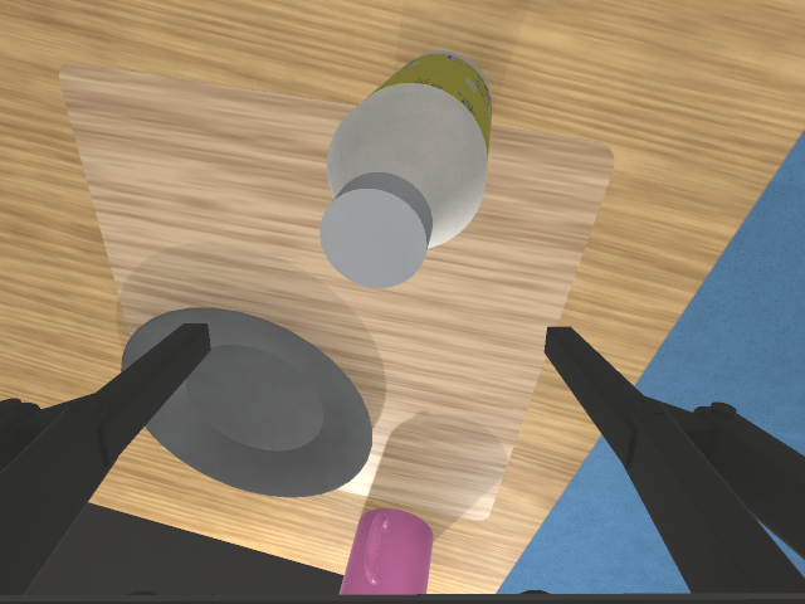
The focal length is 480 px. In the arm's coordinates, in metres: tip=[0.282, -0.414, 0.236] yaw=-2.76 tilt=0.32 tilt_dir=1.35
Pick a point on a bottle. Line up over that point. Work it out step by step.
Bottle: pixel (418, 150)
Where the gripper would land: (438, 169)
Gap right in the image ≈ 0.007 m, after correcting for the viewing angle (in raw pixels, the point is left of the landing spot)
Gap up in the image ≈ 0.051 m
Image right, in the arm's axes = (cos(yaw), sin(yaw)) = (cos(-2.76), sin(-2.76)) = (-0.928, -0.372)
Image up, in the arm's axes = (-sin(yaw), cos(yaw)) = (0.372, -0.928)
Move = gap right × image right + gap up × image up = 0.007 × (-0.928, -0.372) + 0.051 × (0.372, -0.928) = (0.012, -0.050) m
Target = tip + move = (0.282, -0.414) + (0.012, -0.050) = (0.294, -0.464) m
Distance to move = √(0.012² + (-0.050)²) = 0.051 m
Lined up before moving (within 0.02 m)? 0.051 ≥ 0.02, so no
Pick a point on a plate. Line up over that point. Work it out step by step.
Plate: pixel (259, 408)
Where the gripper would land: (438, 169)
Gap right in the image ≈ -0.149 m
Gap up in the image ≈ -0.228 m
Image right, in the arm's axes = (cos(yaw), sin(yaw)) = (cos(-2.76), sin(-2.76)) = (-0.928, -0.372)
Image up, in the arm's axes = (-sin(yaw), cos(yaw)) = (0.372, -0.928)
Move = gap right × image right + gap up × image up = -0.149 × (-0.928, -0.372) + (-0.228) × (0.372, -0.928) = (0.053, 0.267) m
Target = tip + move = (0.282, -0.414) + (0.053, 0.267) = (0.335, -0.147) m
Distance to move = √(0.053² + 0.267²) = 0.272 m
Lined up before moving (within 0.02 m)? 0.272 ≥ 0.02, so no
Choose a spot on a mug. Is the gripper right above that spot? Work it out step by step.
Mug: pixel (394, 554)
Where the gripper would land: (438, 169)
Gap right in the image ≈ -0.017 m
Gap up in the image ≈ -0.353 m
Image right, in the arm's axes = (cos(yaw), sin(yaw)) = (cos(-2.76), sin(-2.76)) = (-0.928, -0.372)
Image up, in the arm's axes = (-sin(yaw), cos(yaw)) = (0.372, -0.928)
Move = gap right × image right + gap up × image up = -0.017 × (-0.928, -0.372) + (-0.353) × (0.372, -0.928) = (-0.116, 0.334) m
Target = tip + move = (0.282, -0.414) + (-0.116, 0.334) = (0.166, -0.080) m
Distance to move = √((-0.116)² + 0.334²) = 0.354 m
Lined up (within 0.02 m)? 0.354 ≥ 0.02, so no
